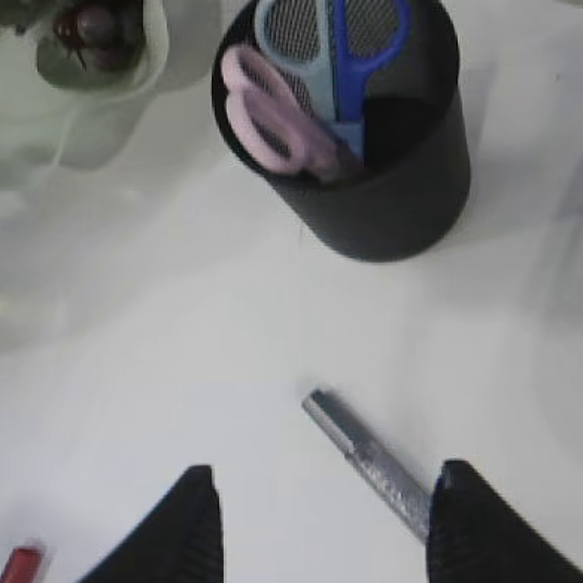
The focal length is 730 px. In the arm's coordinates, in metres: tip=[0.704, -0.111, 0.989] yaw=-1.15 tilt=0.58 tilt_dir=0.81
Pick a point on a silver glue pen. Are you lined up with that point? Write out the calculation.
Silver glue pen: pixel (409, 500)
Spot straight below the gripper: (426, 435)
Error right in the image ≈ -0.007 m
Error up in the image ≈ -0.026 m
Image right, in the arm's axes = (cos(yaw), sin(yaw)) = (cos(-1.15), sin(-1.15)) = (0.408, -0.913)
Image up, in the arm's axes = (-sin(yaw), cos(yaw)) = (0.913, 0.408)
Move = error right × image right + error up × image up = -0.007 × (0.408, -0.913) + (-0.026) × (0.913, 0.408) = (-0.027, -0.004) m
Target = tip + move = (0.704, -0.111) + (-0.027, -0.004) = (0.677, -0.115) m
Length of the move = √((-0.027)² + (-0.004)²) = 0.027 m
Lined up (within 0.02 m)? 0.027 ≥ 0.02, so no
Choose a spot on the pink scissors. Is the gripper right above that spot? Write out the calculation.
Pink scissors: pixel (287, 142)
Spot straight below the gripper: (426, 435)
Error right in the image ≈ -0.036 m
Error up in the image ≈ 0.101 m
Image right, in the arm's axes = (cos(yaw), sin(yaw)) = (cos(-1.15), sin(-1.15)) = (0.408, -0.913)
Image up, in the arm's axes = (-sin(yaw), cos(yaw)) = (0.913, 0.408)
Move = error right × image right + error up × image up = -0.036 × (0.408, -0.913) + 0.101 × (0.913, 0.408) = (0.078, 0.074) m
Target = tip + move = (0.704, -0.111) + (0.078, 0.074) = (0.782, -0.037) m
Length of the move = √(0.078² + 0.074²) = 0.108 m
Lined up (within 0.02 m)? 0.108 ≥ 0.02, so no
